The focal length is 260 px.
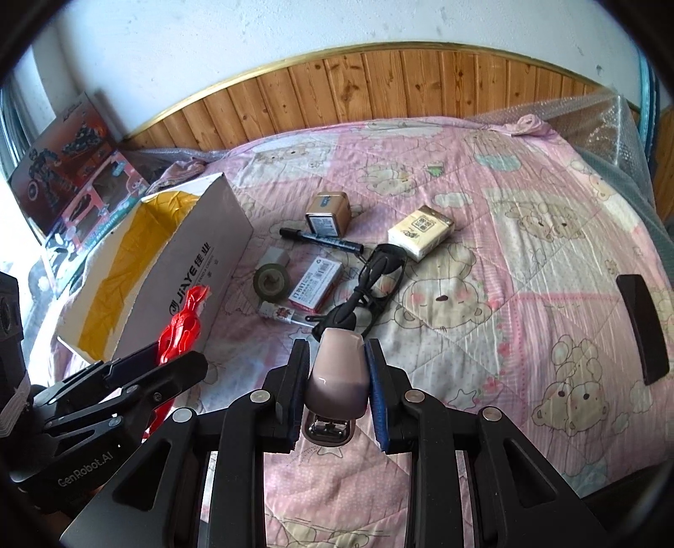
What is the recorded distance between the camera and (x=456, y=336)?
0.244 metres

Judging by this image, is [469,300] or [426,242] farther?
[426,242]

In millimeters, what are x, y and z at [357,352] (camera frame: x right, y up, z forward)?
(10, -32, 110)

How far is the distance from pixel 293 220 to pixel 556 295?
40.4 centimetres

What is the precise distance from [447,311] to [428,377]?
0.077 m

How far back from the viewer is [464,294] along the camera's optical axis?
27.0cm

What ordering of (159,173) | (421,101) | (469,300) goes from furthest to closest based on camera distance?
1. (159,173)
2. (421,101)
3. (469,300)

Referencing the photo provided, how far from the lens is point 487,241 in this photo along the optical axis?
307 millimetres

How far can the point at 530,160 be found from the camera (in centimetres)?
40.1

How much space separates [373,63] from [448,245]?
1.607ft

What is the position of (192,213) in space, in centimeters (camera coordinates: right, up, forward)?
(-17.3, 8.1, 27.9)

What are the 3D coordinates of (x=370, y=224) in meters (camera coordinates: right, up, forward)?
(0.053, 0.078, 0.365)

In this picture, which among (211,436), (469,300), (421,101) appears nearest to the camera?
(211,436)

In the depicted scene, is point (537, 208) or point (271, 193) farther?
point (271, 193)

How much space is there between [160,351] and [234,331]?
163 mm

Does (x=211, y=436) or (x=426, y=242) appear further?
(x=426, y=242)

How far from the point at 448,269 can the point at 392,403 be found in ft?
0.840

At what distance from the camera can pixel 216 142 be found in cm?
67.3

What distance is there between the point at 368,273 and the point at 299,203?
0.217 m

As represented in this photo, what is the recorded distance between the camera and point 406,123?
1.812ft

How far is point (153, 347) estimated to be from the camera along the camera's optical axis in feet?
0.479

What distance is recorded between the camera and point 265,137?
0.653 m

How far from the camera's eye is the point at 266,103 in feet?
1.865
